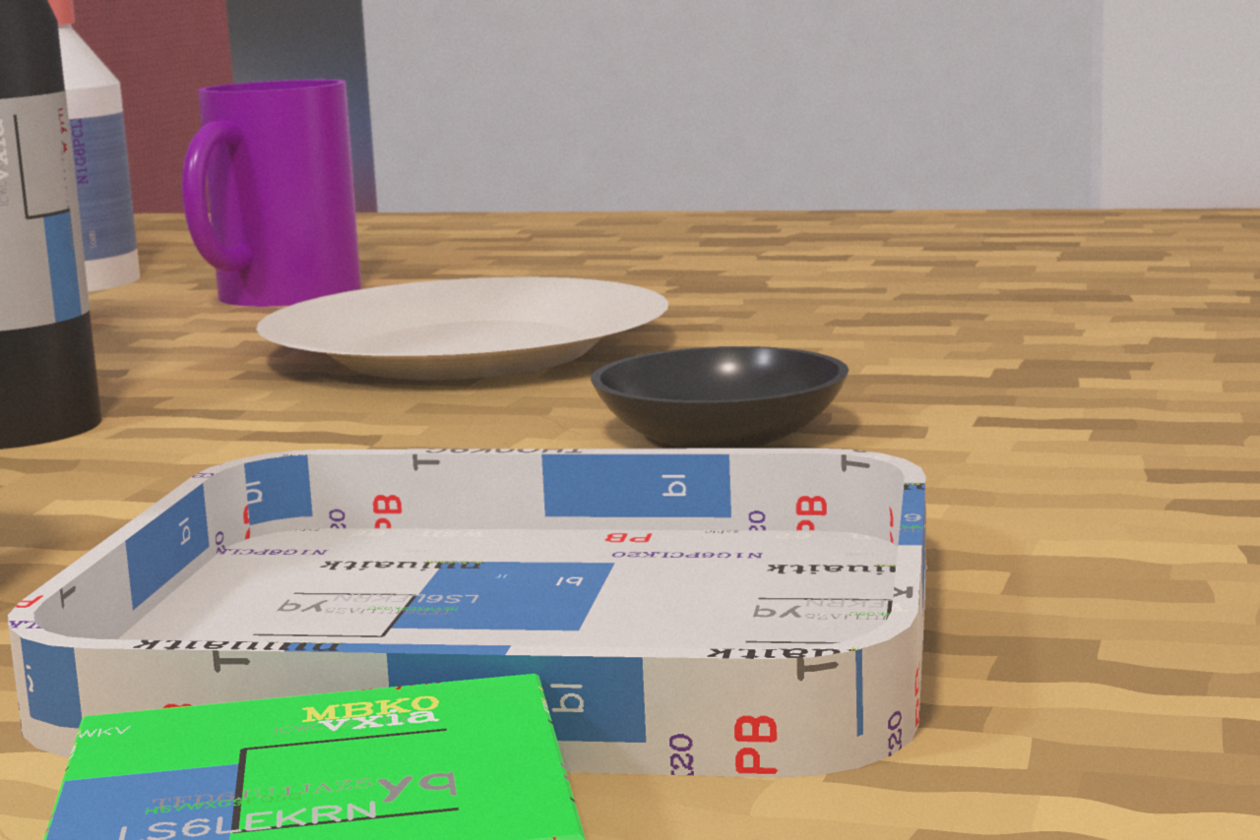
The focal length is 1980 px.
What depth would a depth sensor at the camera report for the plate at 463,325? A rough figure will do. About 818 millimeters.
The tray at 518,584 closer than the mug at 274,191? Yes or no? Yes.
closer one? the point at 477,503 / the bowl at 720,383 The point at 477,503.
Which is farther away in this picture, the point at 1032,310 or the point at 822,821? The point at 1032,310.
